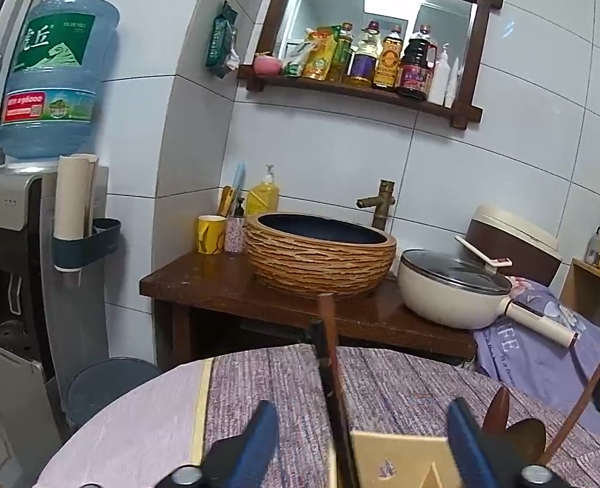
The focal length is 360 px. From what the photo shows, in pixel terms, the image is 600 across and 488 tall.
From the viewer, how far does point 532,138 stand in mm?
1005

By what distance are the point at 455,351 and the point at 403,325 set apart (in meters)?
0.131

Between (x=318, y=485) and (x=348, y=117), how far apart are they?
41.01 inches

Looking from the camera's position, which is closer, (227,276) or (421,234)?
(227,276)

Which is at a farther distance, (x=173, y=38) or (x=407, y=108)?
(x=407, y=108)

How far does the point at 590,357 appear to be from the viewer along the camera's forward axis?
0.575m

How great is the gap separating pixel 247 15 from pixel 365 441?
4.006 feet

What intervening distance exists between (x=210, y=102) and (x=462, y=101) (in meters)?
0.755

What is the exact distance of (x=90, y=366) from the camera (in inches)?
32.64

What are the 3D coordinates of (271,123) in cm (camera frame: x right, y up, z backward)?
(-10.3, 40.1, -114.7)

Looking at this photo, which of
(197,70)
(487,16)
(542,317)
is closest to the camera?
(542,317)

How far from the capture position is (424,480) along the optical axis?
190mm

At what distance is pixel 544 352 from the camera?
631 mm

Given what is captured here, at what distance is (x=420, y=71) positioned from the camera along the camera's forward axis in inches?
36.46

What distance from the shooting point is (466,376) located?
54.8cm

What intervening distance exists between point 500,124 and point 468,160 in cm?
17.2

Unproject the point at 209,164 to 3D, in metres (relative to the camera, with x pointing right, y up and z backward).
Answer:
(-0.287, 0.252, -1.088)

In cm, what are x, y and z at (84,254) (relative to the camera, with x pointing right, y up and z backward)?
(-46.2, 0.0, -67.2)

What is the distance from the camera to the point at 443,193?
3.605 feet

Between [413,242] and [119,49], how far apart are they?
1.075 metres

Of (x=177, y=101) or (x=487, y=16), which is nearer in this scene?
(x=177, y=101)

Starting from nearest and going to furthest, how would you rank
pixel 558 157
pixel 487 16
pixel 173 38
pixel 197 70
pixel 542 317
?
pixel 542 317 → pixel 173 38 → pixel 197 70 → pixel 487 16 → pixel 558 157

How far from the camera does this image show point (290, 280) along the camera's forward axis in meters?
0.798
